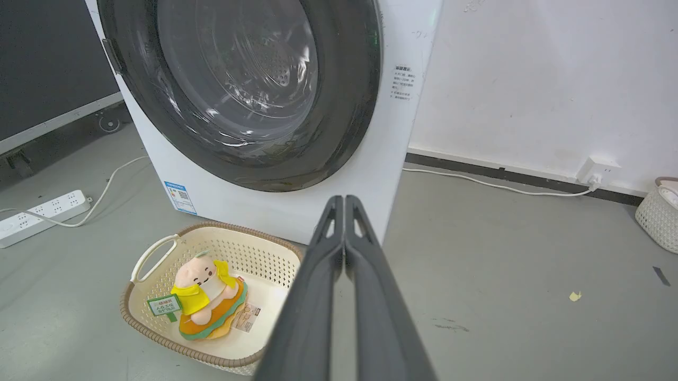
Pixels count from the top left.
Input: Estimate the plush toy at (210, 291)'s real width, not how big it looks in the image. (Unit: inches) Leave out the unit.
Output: 5.3
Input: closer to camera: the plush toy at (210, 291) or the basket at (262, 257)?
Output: plush toy
